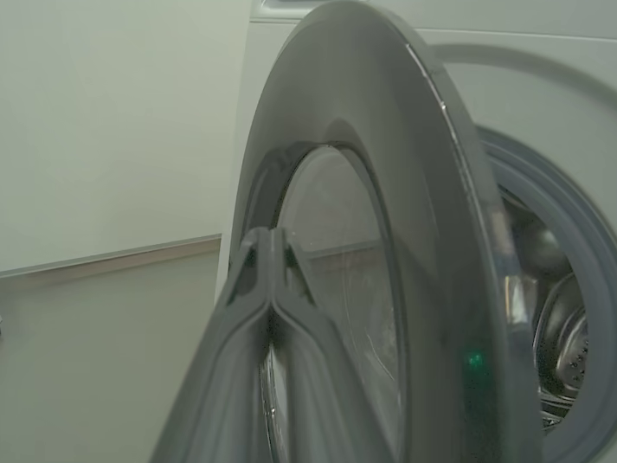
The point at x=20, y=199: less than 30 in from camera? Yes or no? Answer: No
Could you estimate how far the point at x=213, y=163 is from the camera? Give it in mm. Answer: 1192 mm
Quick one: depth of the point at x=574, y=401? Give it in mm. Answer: 315 mm
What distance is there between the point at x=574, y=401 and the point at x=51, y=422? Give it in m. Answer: 0.768 m
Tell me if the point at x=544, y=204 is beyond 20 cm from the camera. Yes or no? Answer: Yes
